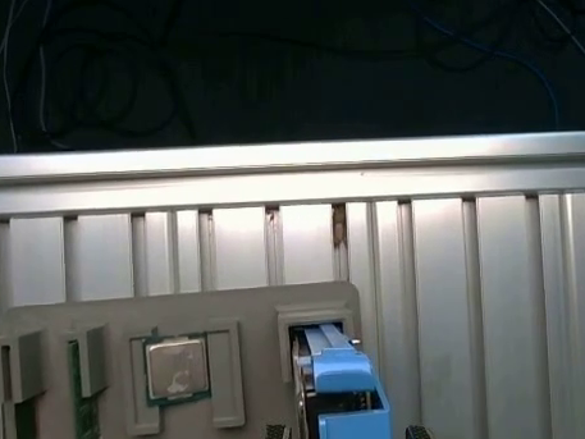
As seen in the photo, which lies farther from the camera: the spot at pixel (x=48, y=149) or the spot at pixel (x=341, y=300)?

spot at pixel (x=48, y=149)

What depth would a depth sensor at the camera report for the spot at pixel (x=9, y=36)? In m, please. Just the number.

1.204

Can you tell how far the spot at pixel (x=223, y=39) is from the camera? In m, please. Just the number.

1.185

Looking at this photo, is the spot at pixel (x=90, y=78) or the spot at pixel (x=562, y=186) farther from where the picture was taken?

spot at pixel (x=90, y=78)

